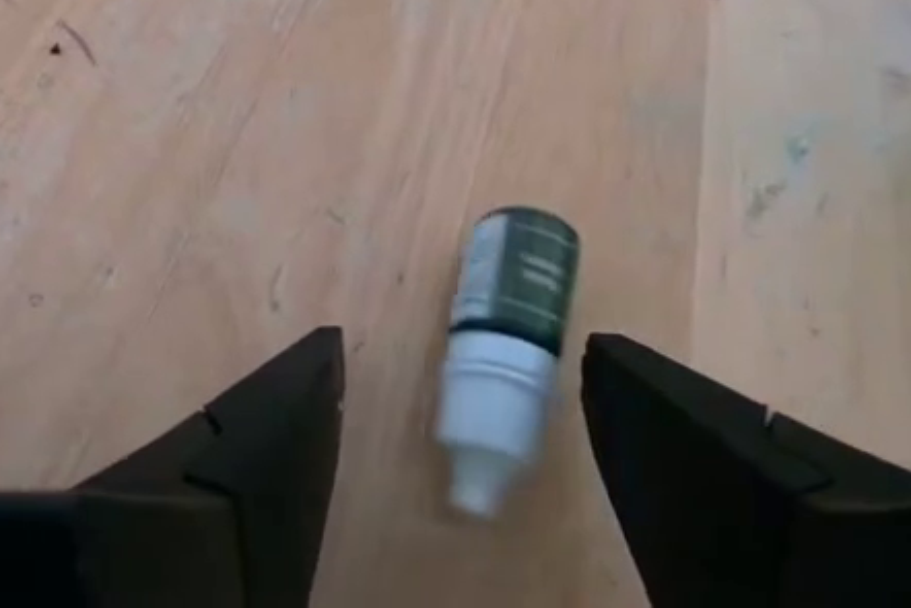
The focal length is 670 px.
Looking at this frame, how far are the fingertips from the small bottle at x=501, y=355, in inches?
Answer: 0.5 inches
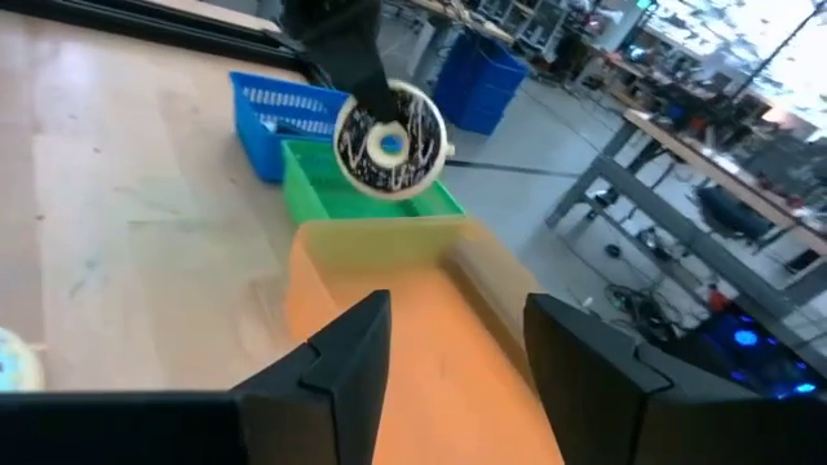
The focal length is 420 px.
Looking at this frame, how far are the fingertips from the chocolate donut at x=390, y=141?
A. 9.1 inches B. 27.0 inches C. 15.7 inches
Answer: A
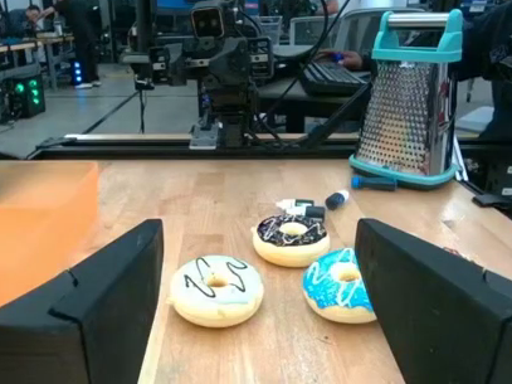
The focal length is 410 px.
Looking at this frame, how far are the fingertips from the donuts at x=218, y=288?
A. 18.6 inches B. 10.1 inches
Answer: B
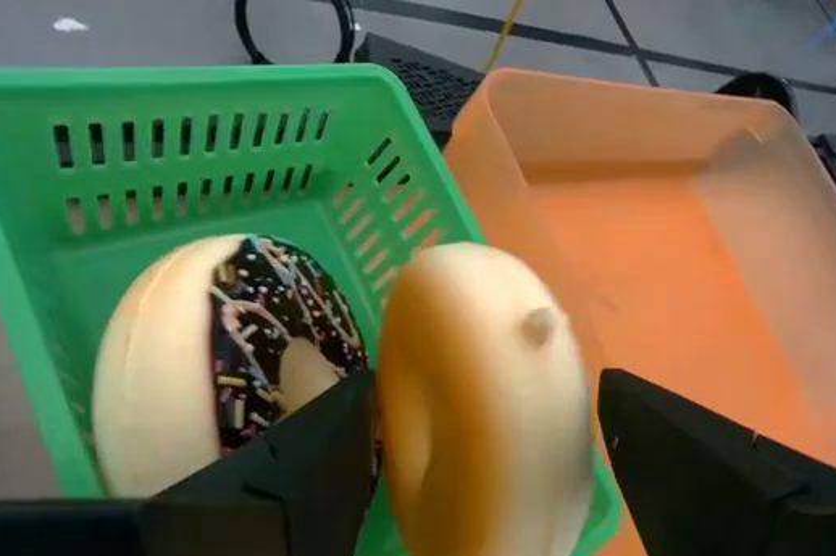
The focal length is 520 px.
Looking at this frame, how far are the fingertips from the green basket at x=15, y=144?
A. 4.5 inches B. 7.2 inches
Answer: A
